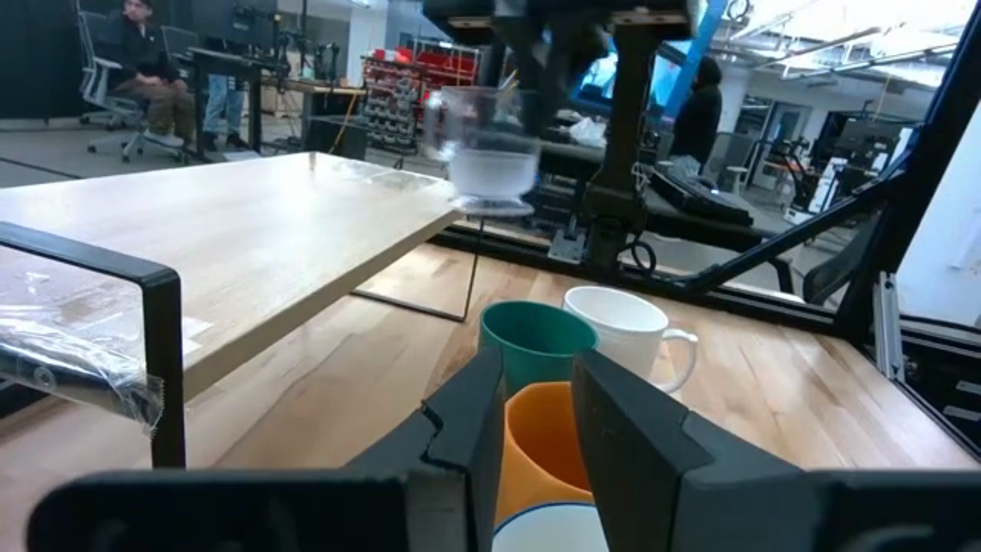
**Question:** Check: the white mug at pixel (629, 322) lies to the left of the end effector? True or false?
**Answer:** false

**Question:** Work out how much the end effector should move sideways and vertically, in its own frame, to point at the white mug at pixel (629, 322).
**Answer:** right 0.103 metres, down 0.122 metres

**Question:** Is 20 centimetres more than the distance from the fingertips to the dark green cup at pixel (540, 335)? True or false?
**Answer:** false

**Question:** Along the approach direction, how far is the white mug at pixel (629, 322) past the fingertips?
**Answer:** approx. 0.290 metres

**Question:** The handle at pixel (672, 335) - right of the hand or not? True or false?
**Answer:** true

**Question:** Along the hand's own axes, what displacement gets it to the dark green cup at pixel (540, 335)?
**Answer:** right 0.022 metres, down 0.105 metres, forward 0.232 metres

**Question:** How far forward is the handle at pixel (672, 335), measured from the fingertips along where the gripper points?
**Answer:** approx. 0.287 metres

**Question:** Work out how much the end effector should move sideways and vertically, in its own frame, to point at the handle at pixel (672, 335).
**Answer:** right 0.140 metres, down 0.132 metres

